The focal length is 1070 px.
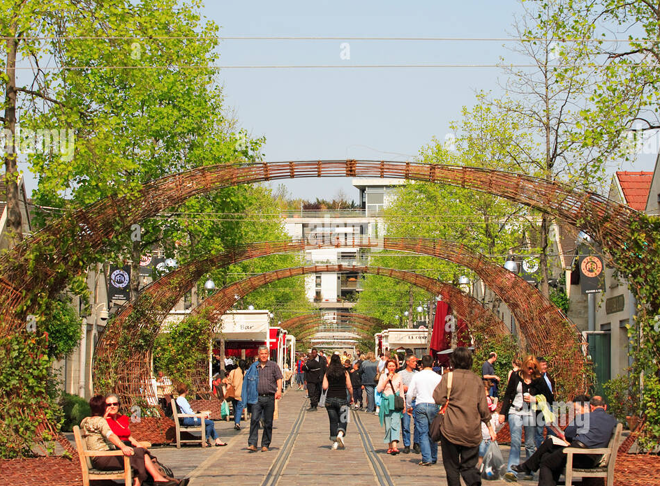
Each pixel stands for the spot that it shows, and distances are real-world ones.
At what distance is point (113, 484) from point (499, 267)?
17394mm

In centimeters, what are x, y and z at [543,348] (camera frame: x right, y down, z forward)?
(531, 262, 2645)

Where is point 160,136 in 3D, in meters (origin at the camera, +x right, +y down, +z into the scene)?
(-4.98, -3.13, 31.58)

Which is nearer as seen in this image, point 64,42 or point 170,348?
point 64,42

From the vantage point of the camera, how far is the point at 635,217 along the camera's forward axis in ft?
46.3

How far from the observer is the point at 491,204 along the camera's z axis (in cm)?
3586

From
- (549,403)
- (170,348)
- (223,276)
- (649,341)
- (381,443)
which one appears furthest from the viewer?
(223,276)

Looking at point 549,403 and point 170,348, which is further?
point 170,348

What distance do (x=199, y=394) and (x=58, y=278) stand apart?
17.8 meters

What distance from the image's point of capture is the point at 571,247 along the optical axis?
44764 millimetres

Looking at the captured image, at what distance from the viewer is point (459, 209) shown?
39469 millimetres

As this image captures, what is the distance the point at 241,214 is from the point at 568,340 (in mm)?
12881

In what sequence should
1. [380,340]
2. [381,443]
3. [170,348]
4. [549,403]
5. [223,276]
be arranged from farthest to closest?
1. [380,340]
2. [223,276]
3. [170,348]
4. [381,443]
5. [549,403]

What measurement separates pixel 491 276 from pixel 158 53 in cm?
1227

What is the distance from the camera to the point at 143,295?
23.8m

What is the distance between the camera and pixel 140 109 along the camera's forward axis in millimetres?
30125

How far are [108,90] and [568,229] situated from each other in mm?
16560

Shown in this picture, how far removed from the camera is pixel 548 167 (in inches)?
1087

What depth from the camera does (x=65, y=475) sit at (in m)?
13.4

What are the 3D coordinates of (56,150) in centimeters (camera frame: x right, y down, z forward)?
(-411, -139, 1614)

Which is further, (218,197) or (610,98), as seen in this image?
(218,197)

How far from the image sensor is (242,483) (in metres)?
14.7

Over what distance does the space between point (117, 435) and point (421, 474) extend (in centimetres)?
489
